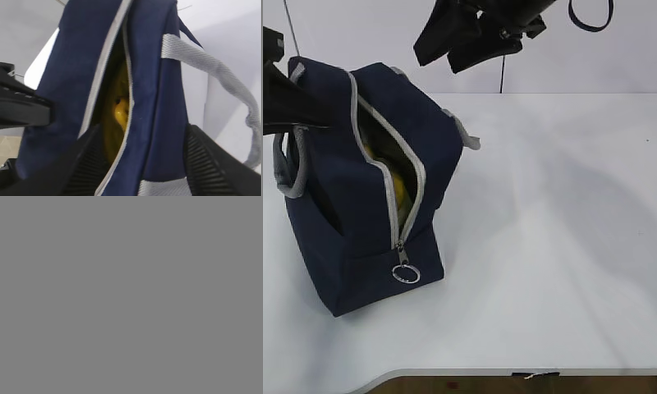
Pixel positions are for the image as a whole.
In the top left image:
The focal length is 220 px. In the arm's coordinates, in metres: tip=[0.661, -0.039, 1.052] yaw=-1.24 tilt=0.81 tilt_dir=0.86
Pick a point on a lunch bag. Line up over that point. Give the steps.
Lunch bag: pixel (153, 74)
Spot straight below the gripper: (172, 141)
Error right in the picture ≈ -0.006 m
Error up in the picture ≈ 0.050 m
Picture right, in the arm's axes = (cos(yaw), sin(yaw)) = (cos(-1.24), sin(-1.24)) = (0.325, -0.946)
Picture up, in the arm's axes = (-sin(yaw), cos(yaw)) = (0.946, 0.325)
Move = error right × picture right + error up × picture up = -0.006 × (0.325, -0.946) + 0.050 × (0.946, 0.325) = (0.045, 0.022) m
Goal = tip + move = (0.661, -0.039) + (0.045, 0.022) = (0.706, -0.017) m
Distance to move = √(0.045² + 0.022²) = 0.050 m
Lined up before moving (within 0.02 m)? 0.050 ≥ 0.02, so no
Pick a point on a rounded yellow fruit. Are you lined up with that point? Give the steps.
Rounded yellow fruit: pixel (118, 111)
Spot straight below the gripper: (172, 141)
Error right in the picture ≈ -0.078 m
Error up in the picture ≈ 0.036 m
Picture right, in the arm's axes = (cos(yaw), sin(yaw)) = (cos(-1.24), sin(-1.24)) = (0.325, -0.946)
Picture up, in the arm's axes = (-sin(yaw), cos(yaw)) = (0.946, 0.325)
Move = error right × picture right + error up × picture up = -0.078 × (0.325, -0.946) + 0.036 × (0.946, 0.325) = (0.009, 0.085) m
Goal = tip + move = (0.661, -0.039) + (0.009, 0.085) = (0.670, 0.046) m
Distance to move = √(0.009² + 0.085²) = 0.085 m
Lined up (within 0.02 m)? 0.085 ≥ 0.02, so no
